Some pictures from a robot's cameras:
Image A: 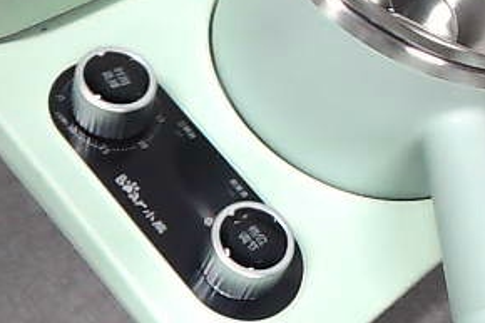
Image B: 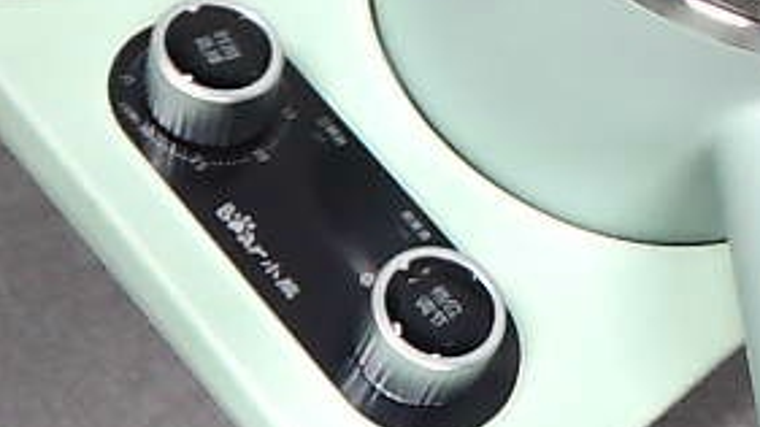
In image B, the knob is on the left.
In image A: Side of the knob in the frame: left.
